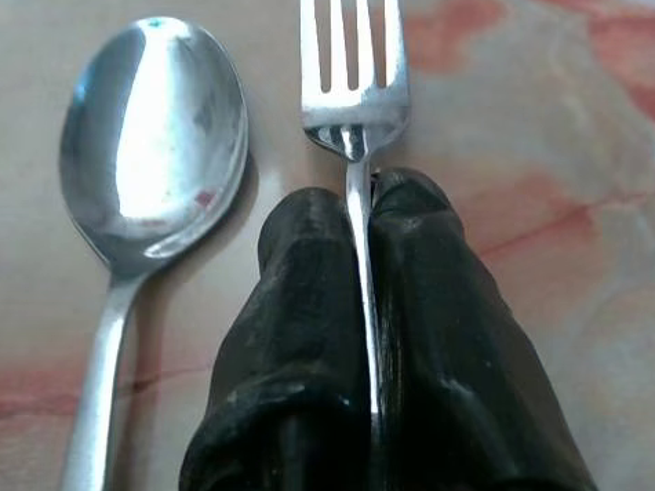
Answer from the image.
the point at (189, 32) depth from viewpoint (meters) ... 0.13
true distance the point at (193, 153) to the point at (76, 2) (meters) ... 0.09
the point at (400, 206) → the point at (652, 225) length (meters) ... 0.07
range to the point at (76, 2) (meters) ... 0.17
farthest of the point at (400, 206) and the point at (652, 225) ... point at (652, 225)
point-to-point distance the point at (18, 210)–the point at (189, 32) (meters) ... 0.06
